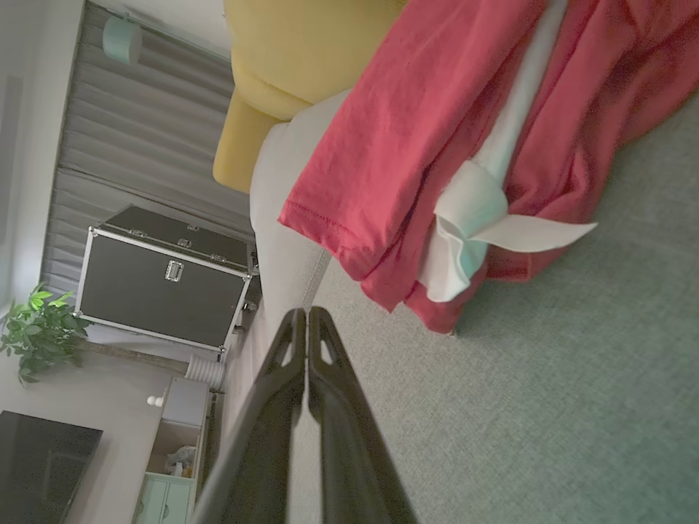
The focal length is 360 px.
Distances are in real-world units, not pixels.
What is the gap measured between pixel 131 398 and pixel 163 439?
2.247 feet

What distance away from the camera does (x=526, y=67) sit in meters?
0.16

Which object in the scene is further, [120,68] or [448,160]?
[120,68]

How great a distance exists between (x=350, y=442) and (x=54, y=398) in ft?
11.88

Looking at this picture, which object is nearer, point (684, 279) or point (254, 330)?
point (684, 279)

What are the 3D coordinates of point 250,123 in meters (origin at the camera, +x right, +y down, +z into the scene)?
(-0.709, -0.990, 2.571)

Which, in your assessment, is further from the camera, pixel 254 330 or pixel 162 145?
pixel 162 145

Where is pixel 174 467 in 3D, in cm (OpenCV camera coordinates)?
(-126.2, 149.1, 234.0)

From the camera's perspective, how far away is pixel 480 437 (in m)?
0.16

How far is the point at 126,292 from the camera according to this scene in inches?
97.01

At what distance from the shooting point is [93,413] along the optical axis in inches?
102.05

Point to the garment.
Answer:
[419, 131]

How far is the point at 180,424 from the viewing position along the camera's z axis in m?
2.48

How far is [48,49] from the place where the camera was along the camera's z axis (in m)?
2.75

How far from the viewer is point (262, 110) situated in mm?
2353

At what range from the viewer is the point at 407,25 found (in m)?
0.22

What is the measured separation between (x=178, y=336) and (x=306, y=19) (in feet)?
8.62

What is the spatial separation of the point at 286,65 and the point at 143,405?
121.85 inches
